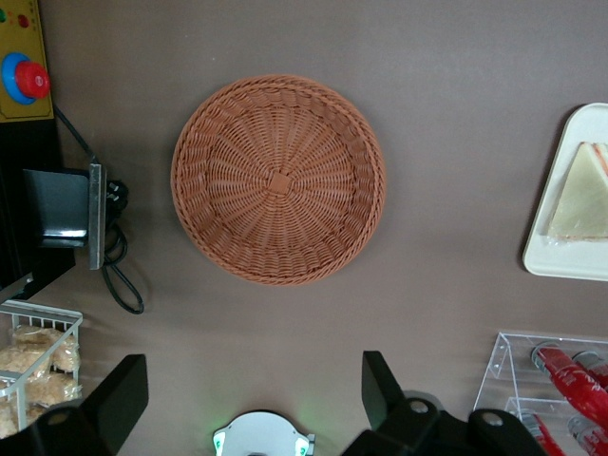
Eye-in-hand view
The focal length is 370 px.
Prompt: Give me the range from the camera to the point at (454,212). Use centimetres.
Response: 57.0

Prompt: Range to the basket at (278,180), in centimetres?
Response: 54.3

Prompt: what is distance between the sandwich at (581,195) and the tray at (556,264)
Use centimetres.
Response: 11.7

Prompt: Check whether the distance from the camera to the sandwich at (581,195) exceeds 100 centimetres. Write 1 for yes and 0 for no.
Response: 0

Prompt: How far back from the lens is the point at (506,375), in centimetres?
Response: 67.4

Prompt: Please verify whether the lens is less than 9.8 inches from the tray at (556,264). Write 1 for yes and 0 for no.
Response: 0

